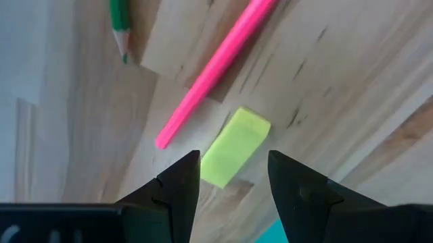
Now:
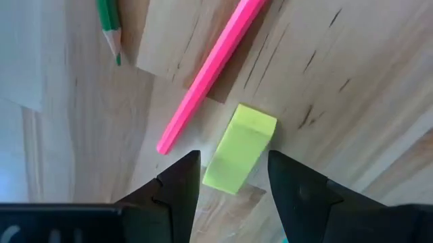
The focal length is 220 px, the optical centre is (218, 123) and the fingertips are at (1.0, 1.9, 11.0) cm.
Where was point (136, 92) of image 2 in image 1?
[139, 89]
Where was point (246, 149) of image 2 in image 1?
[240, 145]
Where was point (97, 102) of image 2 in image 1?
[99, 98]
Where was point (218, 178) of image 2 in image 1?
[211, 173]
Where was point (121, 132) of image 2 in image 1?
[120, 127]
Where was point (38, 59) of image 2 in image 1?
[41, 55]
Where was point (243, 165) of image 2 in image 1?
[236, 161]
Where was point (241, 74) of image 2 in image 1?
[239, 77]
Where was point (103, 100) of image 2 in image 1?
[105, 96]
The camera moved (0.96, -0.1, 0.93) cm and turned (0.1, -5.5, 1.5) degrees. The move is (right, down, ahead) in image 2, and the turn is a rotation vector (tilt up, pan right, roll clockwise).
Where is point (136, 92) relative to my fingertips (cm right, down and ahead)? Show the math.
In image 1: (139, 89)
Lens distortion: small
Without the rotation = (139, 89) rotated by (-0.1, 5.5, -1.5) degrees = (161, 92)
Parallax in x = 161 − 136 = 25 px
Pixels from centre = 161 − 218 = -57 px
Depth = (focal length × move right − pixels from centre × move ahead) / parallax = (220 × 0.96 − (-57) × 0.93) / 25 = (211.2 − (-53.01)) / 25 = 264.21 / 25 = 10.6 cm
Right of the camera = (x − centre x) × depth / focal length = (136 − 218) × 10.6 / 220 = -4.0 cm
Down from the camera = (y − centre y) × depth / focal length = (92 − 123) × 10.6 / 220 = -1.5 cm
Offset = (right, down, depth) − fingertips = (-4.0, -1.5, 10.6) − (1.0, 1.9, 11.0) = (-5.0, -3.4, -0.4) cm
Would the fingertips close on that exact spot? no
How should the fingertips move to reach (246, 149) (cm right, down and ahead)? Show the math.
In image 1: (240, 145)
Lens distortion: small
Without the rotation = (240, 145) rotated by (-0.1, 5.5, -1.5) degrees = (262, 145)
Parallax in x = 262 − 246 = 16 px
Pixels from centre = 262 − 218 = 44 px
Depth = (focal length × move right − pixels from centre × move ahead) / parallax = (220 × 0.96 − 44 × 0.93) / 16 = (211.2 − 40.92) / 16 = 170.28 / 16 = 10.6 cm
Right of the camera = (x − centre x) × depth / focal length = (246 − 218) × 10.6 / 220 = 1.3 cm
Down from the camera = (y − centre y) × depth / focal length = (149 − 123) × 10.6 / 220 = 1.3 cm
Offset = (right, down, depth) − fingertips = (1.3, 1.3, 10.6) − (1.0, 1.9, 11.0) = (0.3, -0.6, -0.4) cm
Would the fingertips close on that exact spot? yes
